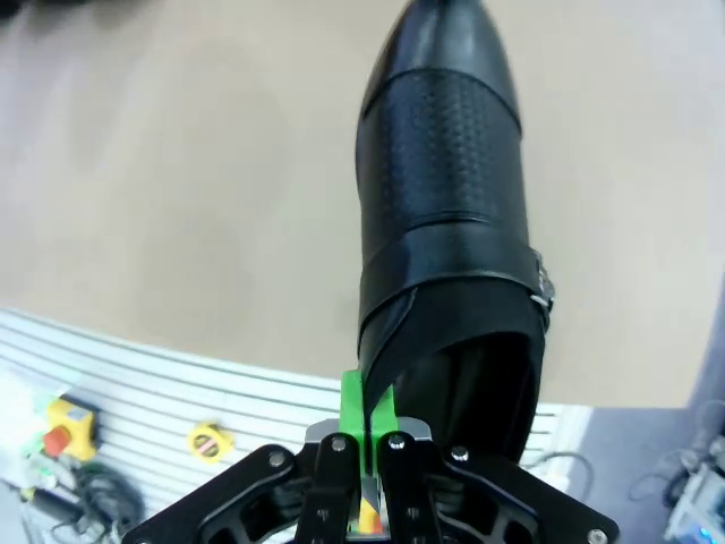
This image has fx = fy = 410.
Guess how far the spot at pixel (232,113) is from the lens. Answer in a sentence.
=> That's 33.6 centimeters.
Is the shoe at (442,203) set back farther from the camera than the spot at pixel (579,220)?
=> No.
Need to know the nearer one: the spot at pixel (642,198) or the spot at pixel (486,219). Answer in a sentence.
=> The nearer one is the spot at pixel (486,219).
